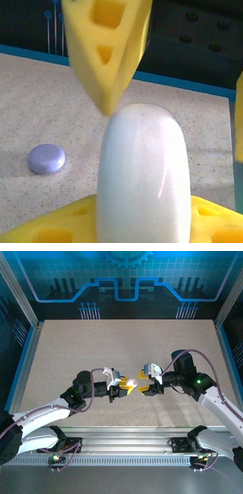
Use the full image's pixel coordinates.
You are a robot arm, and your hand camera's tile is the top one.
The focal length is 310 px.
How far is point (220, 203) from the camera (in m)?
0.40
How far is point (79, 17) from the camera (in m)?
0.10
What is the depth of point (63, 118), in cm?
52.9
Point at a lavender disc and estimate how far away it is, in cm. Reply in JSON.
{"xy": [45, 160], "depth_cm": 41.1}
